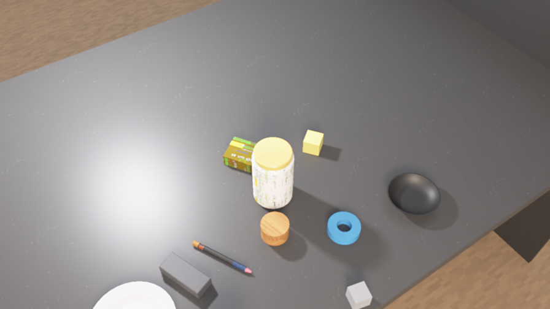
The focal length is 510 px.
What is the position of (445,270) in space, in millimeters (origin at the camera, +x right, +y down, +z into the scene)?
(608, 411, 1818)

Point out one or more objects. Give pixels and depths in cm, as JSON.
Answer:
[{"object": "cylinder", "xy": [274, 228], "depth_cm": 104.9}, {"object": "bowl", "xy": [414, 194], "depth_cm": 114.6}, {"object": "marker", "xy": [221, 257], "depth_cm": 103.8}]

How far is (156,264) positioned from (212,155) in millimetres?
302

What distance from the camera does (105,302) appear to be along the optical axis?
3.180ft

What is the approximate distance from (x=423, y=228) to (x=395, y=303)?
0.738 m

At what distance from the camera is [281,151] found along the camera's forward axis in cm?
103.6

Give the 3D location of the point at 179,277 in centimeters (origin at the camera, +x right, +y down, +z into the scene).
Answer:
(-18.6, 24.0, 99.6)

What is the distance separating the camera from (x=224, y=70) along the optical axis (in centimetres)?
141.7

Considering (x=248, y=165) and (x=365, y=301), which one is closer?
(x=365, y=301)

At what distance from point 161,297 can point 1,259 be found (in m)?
0.352

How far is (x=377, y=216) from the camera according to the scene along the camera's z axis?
111.3 centimetres

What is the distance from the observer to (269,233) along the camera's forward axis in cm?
104.3

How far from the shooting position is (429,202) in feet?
3.701

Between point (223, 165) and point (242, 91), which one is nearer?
point (223, 165)

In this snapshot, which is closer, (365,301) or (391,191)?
(365,301)

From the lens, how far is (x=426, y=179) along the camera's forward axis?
45.25 inches

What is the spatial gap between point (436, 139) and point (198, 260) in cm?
64.5

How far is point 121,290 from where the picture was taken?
0.984 metres
